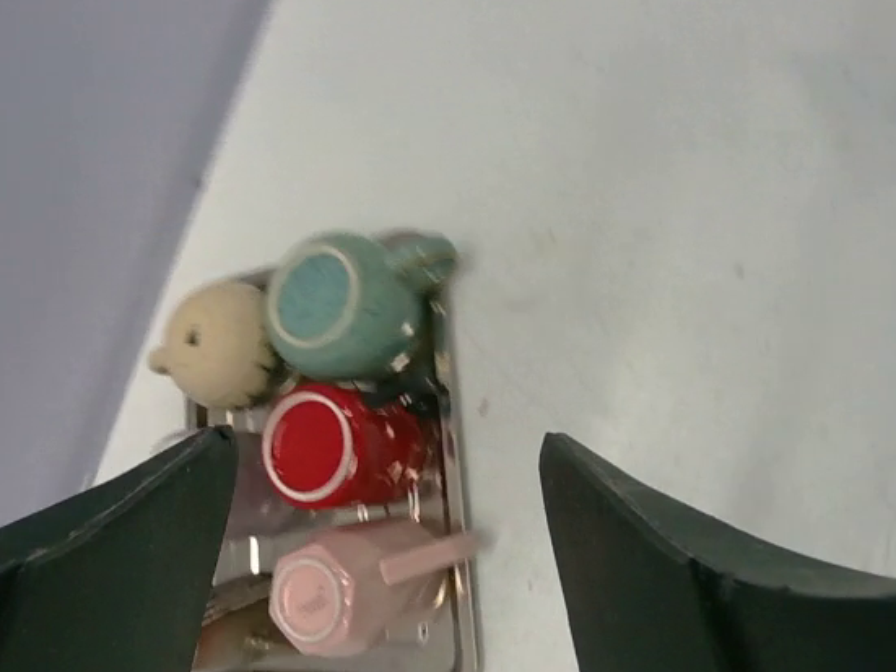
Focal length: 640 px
From the image, estimate how long the red mug at pixel (335, 451) really is. -> Looks like 4.5 inches.
From the image, estimate how long the pink faceted mug at pixel (365, 578) really is. -> Looks like 5.0 inches.
Grasp planning: width of the pink faceted mug at pixel (365, 578)? -> About 2.6 inches, judging by the image.
To pick up the teal mug at pixel (347, 313), how wide is it across? -> Probably around 4.4 inches.
Is the red mug at pixel (335, 451)'s width under 7 inches? (Y/N) -> Y.
